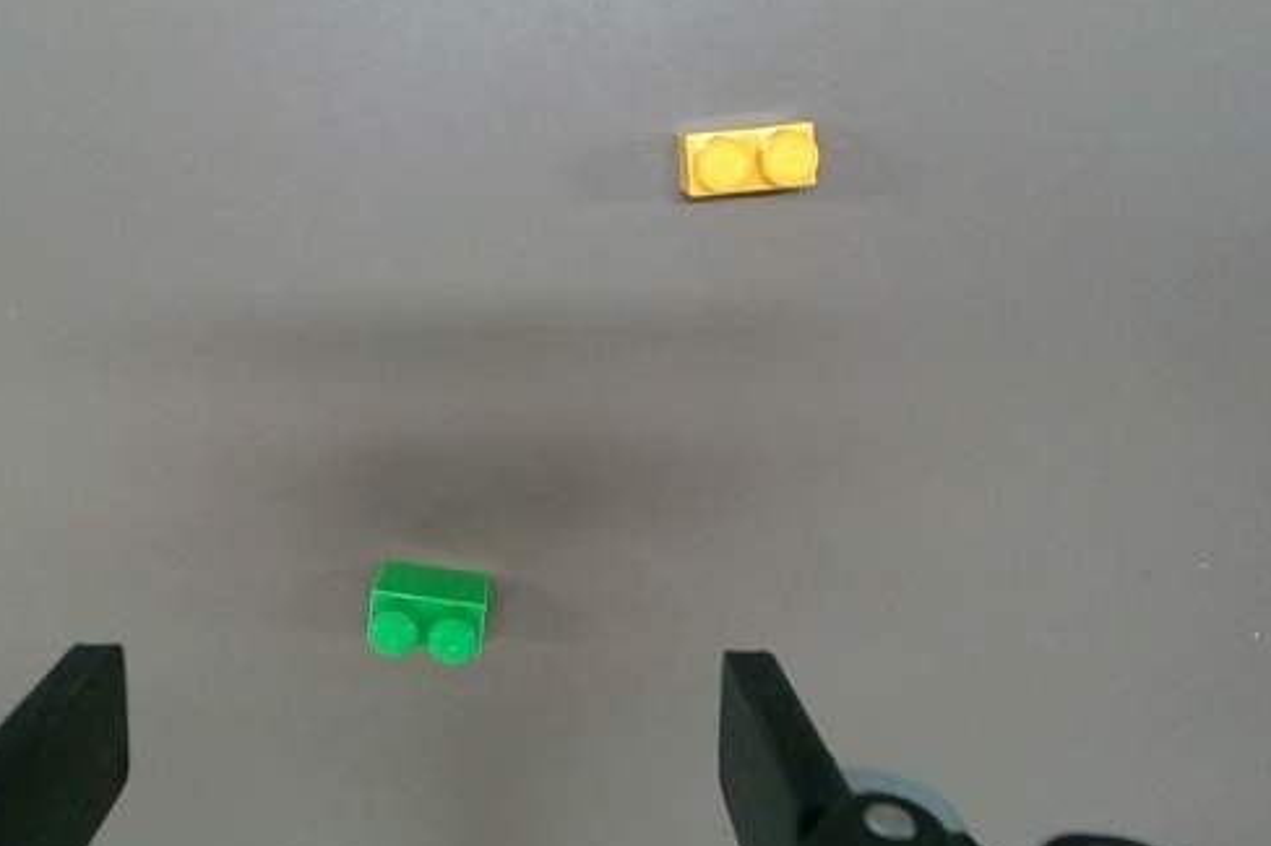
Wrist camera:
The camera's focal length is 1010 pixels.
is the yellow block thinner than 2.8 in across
yes
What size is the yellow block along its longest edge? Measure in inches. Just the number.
2.5
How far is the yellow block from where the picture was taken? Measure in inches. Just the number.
19.0
